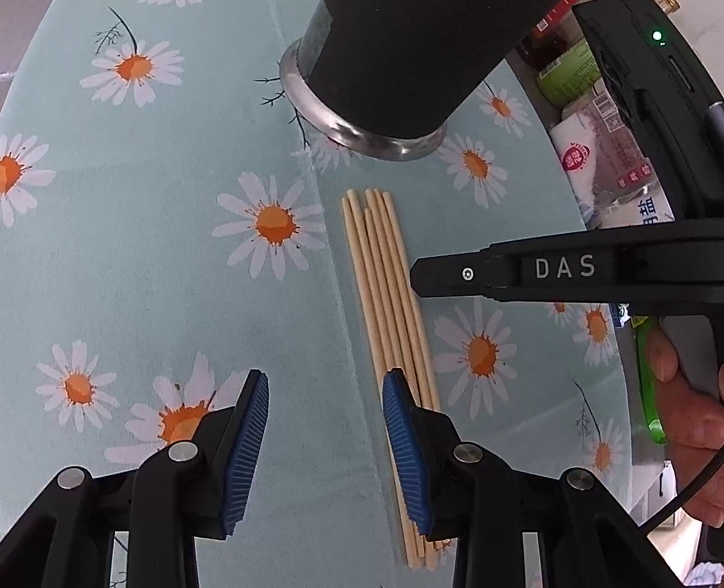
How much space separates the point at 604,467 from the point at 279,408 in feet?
0.852

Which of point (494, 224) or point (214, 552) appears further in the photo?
point (494, 224)

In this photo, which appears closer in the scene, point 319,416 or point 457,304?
point 319,416

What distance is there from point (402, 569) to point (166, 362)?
151 mm

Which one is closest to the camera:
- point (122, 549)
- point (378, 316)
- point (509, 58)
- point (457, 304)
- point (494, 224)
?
point (122, 549)

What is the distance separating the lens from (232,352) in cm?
15.4

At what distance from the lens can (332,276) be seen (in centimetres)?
18.3

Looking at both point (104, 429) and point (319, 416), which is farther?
point (319, 416)

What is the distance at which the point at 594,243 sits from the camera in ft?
0.286

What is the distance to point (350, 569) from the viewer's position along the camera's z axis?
5.78 inches

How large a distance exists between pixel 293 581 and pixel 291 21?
1.116 feet

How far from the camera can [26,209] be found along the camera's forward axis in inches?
4.92

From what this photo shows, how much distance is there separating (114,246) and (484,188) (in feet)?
0.745

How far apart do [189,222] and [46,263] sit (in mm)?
71

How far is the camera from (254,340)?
16.0 centimetres

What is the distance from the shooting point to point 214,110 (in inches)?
7.10

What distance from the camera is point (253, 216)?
0.174 metres

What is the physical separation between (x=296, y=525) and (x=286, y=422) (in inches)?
1.87

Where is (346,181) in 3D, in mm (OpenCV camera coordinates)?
(-8, -61, 202)

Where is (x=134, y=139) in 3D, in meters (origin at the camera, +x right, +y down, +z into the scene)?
(-0.113, -0.078, 0.157)

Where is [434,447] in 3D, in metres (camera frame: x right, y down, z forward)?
(0.017, 0.036, 0.085)

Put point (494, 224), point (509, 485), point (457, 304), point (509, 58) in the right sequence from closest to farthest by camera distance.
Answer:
1. point (509, 485)
2. point (457, 304)
3. point (494, 224)
4. point (509, 58)

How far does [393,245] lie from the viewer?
202 mm
